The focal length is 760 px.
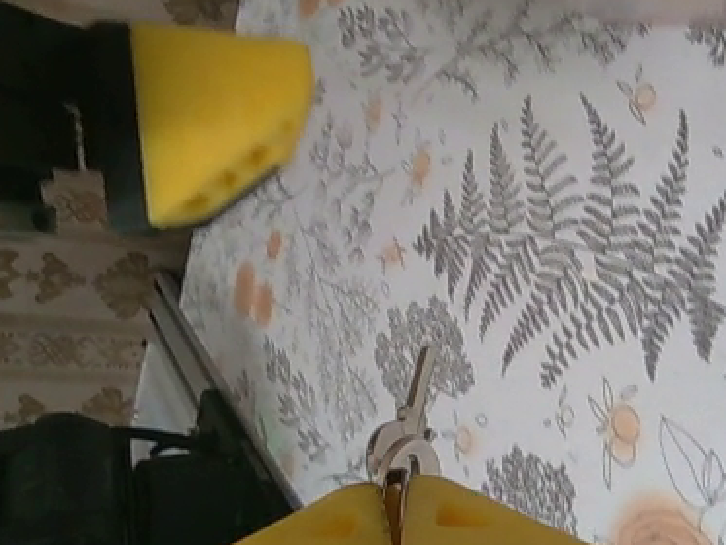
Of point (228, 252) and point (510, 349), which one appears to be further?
point (228, 252)

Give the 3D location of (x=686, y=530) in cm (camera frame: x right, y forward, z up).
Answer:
(8.8, 20.6, -7.0)

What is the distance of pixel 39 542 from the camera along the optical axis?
37.1 centimetres

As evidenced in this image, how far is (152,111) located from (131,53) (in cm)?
1.9

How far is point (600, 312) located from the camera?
240mm

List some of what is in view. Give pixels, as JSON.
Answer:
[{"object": "key", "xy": [413, 396]}]

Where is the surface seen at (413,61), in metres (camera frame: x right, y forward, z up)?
(0.024, 0.353, 0.100)

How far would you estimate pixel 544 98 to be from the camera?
271 mm

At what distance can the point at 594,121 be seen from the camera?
248 mm

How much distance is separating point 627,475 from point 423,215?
0.487 ft

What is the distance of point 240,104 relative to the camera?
0.637ft

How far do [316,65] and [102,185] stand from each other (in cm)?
31.2

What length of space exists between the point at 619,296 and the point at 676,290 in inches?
0.82

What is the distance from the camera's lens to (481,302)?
0.961ft

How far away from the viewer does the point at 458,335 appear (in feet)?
1.00

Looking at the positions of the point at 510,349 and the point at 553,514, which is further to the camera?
the point at 510,349

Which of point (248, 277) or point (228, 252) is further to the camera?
point (228, 252)

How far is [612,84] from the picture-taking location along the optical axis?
243 millimetres
